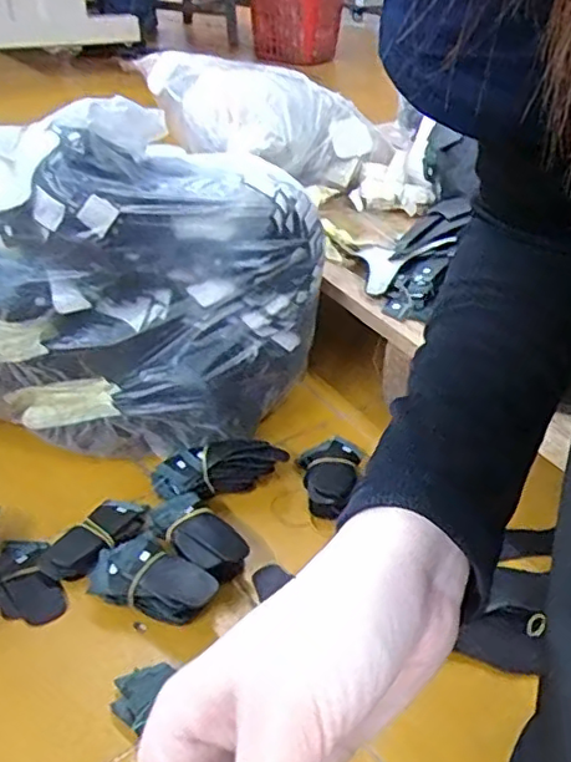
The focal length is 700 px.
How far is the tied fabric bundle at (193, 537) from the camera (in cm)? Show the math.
Endpoints: (161, 503), (242, 570)
Real size ≈ 8.5 cm
Apparent size = √((242 − 161)² + (570 − 503)²) = 105 px
Distance = focal length × real size / apparent size = 700 × 8.5 / 105 = 56.7 cm
